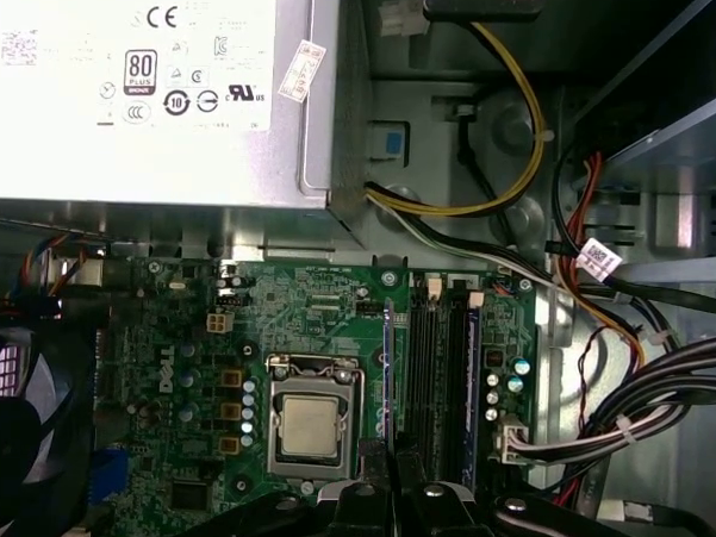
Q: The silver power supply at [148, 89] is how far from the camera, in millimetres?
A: 123 millimetres.
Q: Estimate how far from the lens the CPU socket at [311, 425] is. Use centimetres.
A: 25.2 centimetres.
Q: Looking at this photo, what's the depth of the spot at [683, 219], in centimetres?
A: 25.3 centimetres.
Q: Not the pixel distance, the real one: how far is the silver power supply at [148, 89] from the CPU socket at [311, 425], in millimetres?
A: 186 millimetres.
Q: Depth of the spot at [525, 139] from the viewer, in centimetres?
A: 26.3 centimetres.
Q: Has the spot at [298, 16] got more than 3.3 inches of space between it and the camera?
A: Yes.
